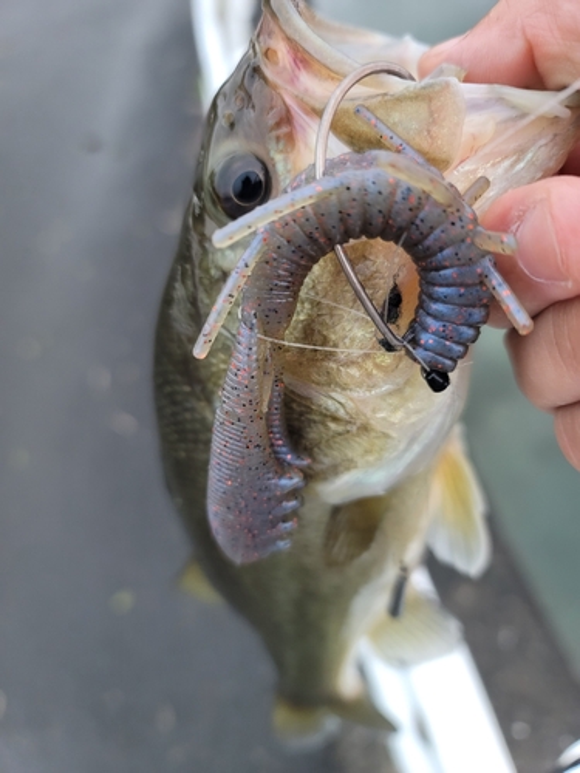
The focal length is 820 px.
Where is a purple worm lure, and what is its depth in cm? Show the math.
Position in the image: (277, 286)
Edges: (212, 527), (426, 161)
Span in pixels = √((426 − 212)² + (527 − 161)²) = 424 px
Physical span ≈ 6.3 cm
Depth = focal length × physical span / span in pixels = 820 × 6.3 / 424 = 12.2 cm
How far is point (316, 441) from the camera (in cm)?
16.8
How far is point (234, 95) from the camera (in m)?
0.152
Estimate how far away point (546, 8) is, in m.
0.167
